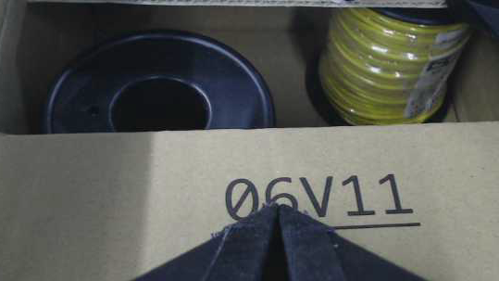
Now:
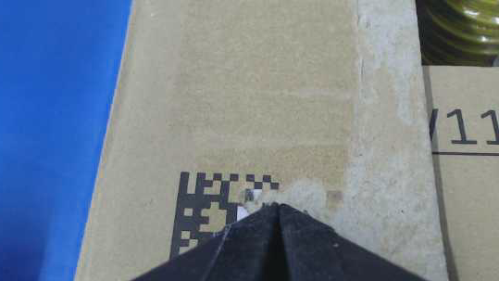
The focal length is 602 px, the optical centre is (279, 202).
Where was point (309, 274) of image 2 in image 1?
on the gripper
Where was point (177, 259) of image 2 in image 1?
on the gripper
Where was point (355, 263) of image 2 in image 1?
on the gripper
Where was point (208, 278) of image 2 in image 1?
on the gripper
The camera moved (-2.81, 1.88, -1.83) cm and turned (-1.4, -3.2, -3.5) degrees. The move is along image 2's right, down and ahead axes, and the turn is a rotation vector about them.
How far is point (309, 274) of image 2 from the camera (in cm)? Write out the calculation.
In image 1: it moves with the camera, so can't triangulate
Estimated depth: about 10.5 cm
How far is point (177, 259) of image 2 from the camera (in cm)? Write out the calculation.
In image 1: it moves with the camera, so can't triangulate
Estimated depth: about 11.6 cm
